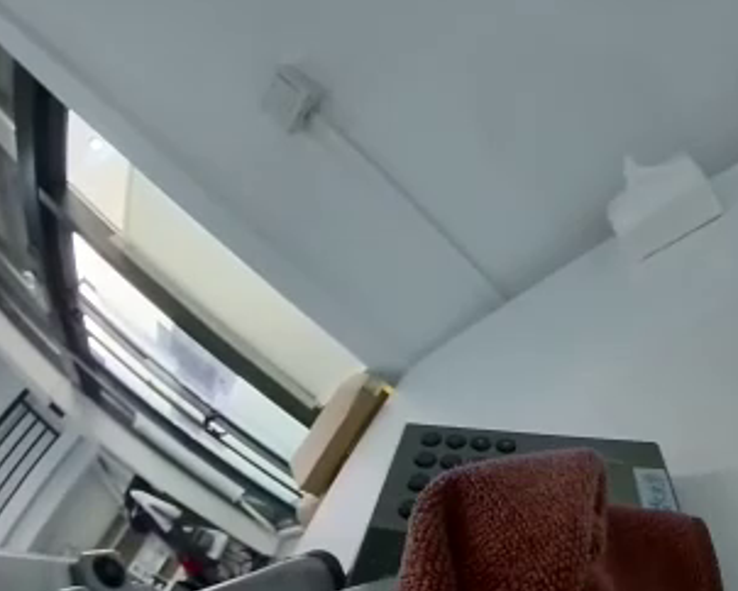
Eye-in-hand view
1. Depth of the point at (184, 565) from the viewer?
approximately 288.1 cm
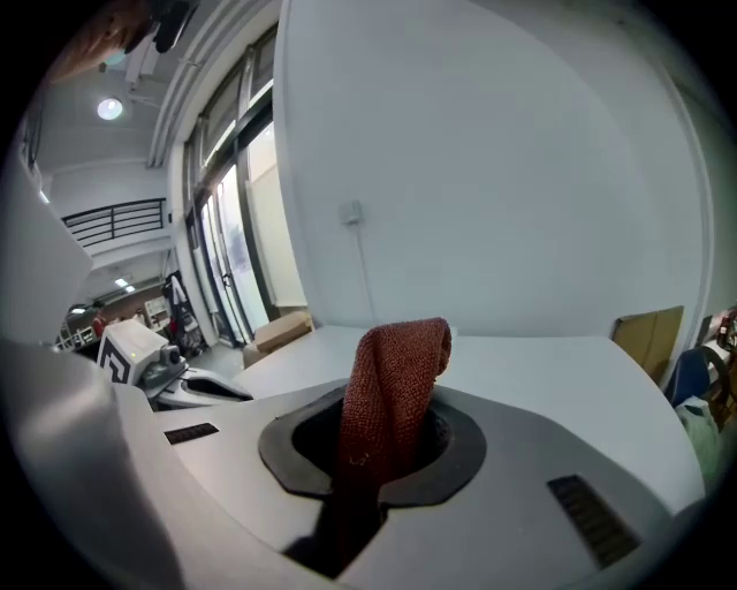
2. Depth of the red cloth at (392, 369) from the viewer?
approximately 7.4 cm
